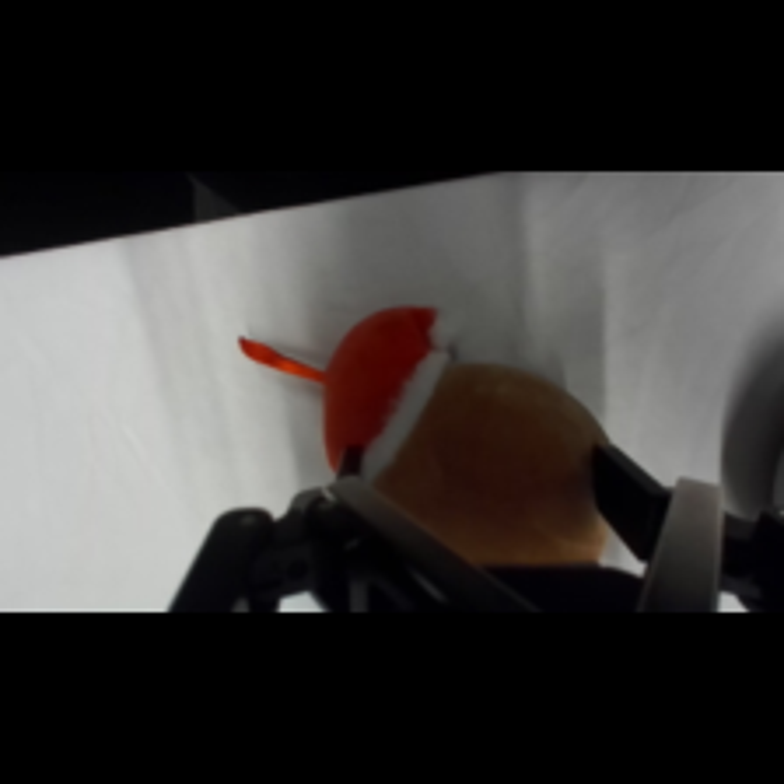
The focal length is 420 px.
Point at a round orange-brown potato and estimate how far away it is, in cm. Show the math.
Location: (495, 467)
Endpoints: (422, 417), (602, 531)
Apparent size = √((602 − 422)² + (531 − 417)²) = 213 px
Real size ≈ 7.1 cm
Distance = focal length × real size ÷ apparent size = 420 × 7.1 ÷ 213 = 14.0 cm
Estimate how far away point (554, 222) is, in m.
0.191
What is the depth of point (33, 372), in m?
0.207
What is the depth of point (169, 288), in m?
0.199
